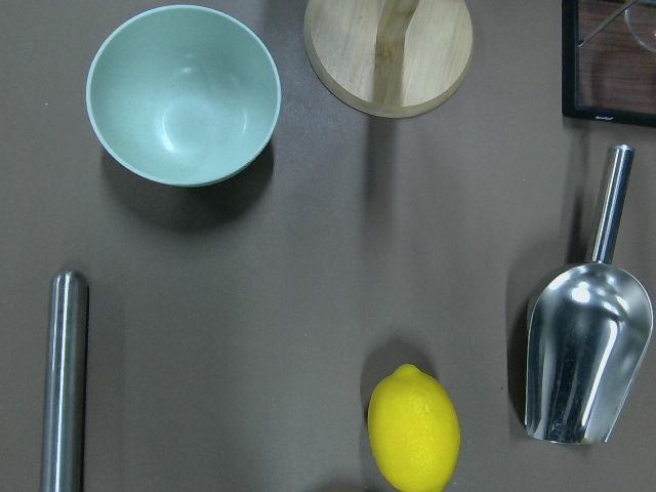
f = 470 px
How far back from the lens is point [550, 258] (inches)? Answer in a sentence.
Answer: The distance from the camera to point [550, 258] comes out to 16.0in.
Please estimate how far point [550, 258] lies from point [402, 359]. Give it in inches. Tell me briefly.
Answer: The distance of point [550, 258] from point [402, 359] is about 6.2in.
What is the distance between point [28, 148] and point [355, 425], measured point to point (inches)? Answer in a sentence.
Answer: The segment joining point [28, 148] and point [355, 425] has a length of 13.3in.
What's the 3D distance point [475, 39] to point [550, 293] (inches)? Tell me briefly.
Answer: The 3D distance between point [475, 39] and point [550, 293] comes to 9.2in.
Determine whether point [581, 447] is located at a distance greater than 8in from the camera.
Answer: Yep
